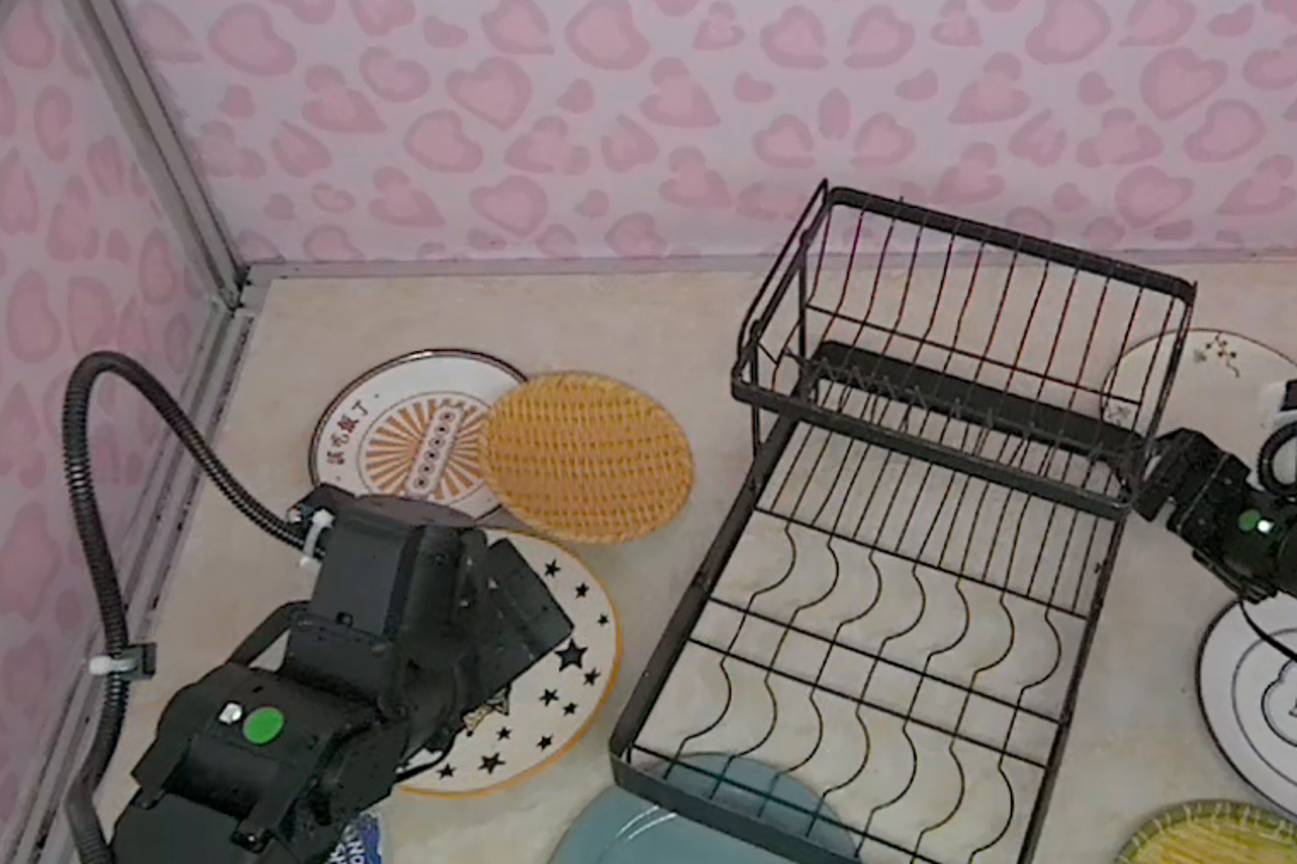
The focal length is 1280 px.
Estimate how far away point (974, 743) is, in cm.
90.1
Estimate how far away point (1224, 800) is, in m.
0.89
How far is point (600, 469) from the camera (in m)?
1.07
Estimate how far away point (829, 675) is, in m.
0.94
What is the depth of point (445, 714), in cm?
63.2
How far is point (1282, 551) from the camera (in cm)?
78.9
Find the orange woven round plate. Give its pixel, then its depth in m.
(582, 457), 1.065 m
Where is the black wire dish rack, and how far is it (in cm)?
(875, 675), 93.3 cm
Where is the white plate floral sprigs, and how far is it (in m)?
(1221, 385), 0.889 m
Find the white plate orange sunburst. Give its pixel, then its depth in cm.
(416, 426), 110.5 cm
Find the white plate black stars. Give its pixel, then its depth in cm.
(563, 701), 93.5 cm
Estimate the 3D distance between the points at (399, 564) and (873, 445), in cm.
34.2
